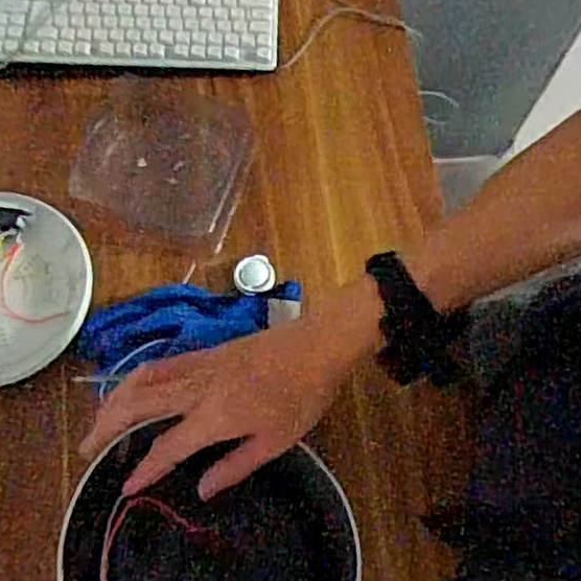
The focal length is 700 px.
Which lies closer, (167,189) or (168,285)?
(168,285)

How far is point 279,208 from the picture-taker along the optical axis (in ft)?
2.546

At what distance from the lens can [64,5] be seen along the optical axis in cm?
86.1

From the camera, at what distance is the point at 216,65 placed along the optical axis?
827 mm

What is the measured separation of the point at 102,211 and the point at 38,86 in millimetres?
198

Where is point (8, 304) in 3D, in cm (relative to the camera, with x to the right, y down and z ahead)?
(-28.9, 1.4, 72.1)

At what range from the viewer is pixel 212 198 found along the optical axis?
78.6cm

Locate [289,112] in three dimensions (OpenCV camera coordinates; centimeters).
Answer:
(-0.1, -20.6, 81.2)

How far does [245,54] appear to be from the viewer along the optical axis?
32.72 inches

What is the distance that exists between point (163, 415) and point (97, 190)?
38.5 cm

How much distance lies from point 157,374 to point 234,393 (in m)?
0.055

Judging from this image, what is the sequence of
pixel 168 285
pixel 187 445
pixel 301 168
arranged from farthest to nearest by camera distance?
pixel 301 168, pixel 168 285, pixel 187 445

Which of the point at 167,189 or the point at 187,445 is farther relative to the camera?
the point at 167,189

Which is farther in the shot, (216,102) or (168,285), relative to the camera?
(216,102)

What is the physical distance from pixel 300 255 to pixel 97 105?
302 mm

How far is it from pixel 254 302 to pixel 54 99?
36.5 centimetres

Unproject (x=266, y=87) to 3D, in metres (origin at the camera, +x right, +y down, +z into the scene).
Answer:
(-0.028, -0.238, 0.823)

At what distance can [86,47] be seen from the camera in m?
0.837

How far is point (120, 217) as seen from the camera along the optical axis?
2.513ft

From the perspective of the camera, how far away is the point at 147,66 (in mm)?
832

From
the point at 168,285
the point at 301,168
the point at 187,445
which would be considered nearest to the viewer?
the point at 187,445

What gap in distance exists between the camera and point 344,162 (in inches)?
31.09

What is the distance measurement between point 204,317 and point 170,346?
44 mm
